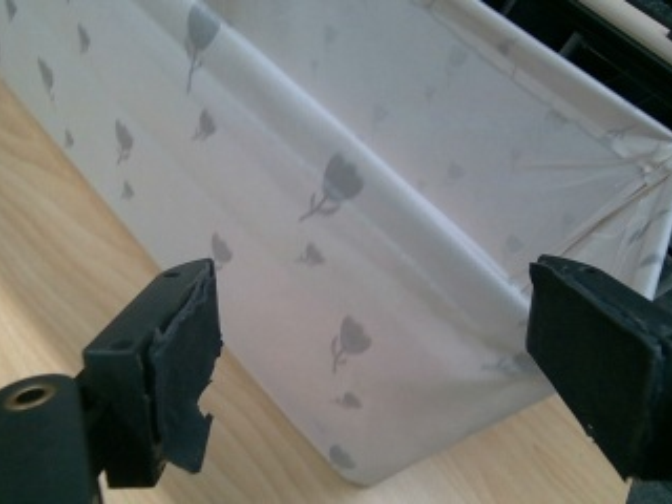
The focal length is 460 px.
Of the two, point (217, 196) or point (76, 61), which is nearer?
point (217, 196)

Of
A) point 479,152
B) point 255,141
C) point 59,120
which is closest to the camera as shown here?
point 255,141

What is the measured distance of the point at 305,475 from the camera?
28.4 cm

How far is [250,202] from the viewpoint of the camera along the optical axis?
0.732ft

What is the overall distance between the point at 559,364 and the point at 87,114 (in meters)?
0.317

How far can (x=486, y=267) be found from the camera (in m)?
0.160

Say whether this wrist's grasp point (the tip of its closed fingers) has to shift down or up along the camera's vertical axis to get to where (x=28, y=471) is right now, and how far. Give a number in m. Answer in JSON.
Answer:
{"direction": "down", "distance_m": 0.017}

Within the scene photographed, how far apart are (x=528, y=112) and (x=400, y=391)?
0.957ft

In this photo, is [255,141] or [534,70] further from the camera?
[534,70]

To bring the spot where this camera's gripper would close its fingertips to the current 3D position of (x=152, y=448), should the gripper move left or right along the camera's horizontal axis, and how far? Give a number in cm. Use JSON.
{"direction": "left", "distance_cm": 3.7}

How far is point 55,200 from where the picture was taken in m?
0.339

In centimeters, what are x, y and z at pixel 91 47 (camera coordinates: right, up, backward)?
(-14.1, 11.8, -26.1)

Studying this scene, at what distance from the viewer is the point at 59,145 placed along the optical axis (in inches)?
14.05

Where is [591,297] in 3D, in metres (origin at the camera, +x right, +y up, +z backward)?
(0.044, -0.008, -0.078)

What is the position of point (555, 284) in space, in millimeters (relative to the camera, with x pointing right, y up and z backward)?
(42, -6, -88)

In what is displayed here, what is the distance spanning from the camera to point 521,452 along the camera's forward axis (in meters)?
0.346

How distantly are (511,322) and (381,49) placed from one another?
378 millimetres

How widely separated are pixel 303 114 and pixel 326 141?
15mm

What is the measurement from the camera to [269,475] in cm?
27.6

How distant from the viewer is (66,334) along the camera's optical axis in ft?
0.932

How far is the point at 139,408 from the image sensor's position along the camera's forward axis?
0.066m

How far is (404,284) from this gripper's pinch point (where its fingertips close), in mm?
73

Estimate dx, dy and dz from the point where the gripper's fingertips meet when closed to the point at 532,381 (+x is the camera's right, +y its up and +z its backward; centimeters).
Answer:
(6.4, -4.2, -5.7)

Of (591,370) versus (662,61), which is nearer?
(591,370)

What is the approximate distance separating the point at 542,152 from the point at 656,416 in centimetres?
37.4

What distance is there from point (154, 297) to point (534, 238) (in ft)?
1.347

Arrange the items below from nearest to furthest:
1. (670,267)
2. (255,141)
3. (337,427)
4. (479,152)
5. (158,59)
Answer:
(255,141) → (158,59) → (337,427) → (479,152) → (670,267)
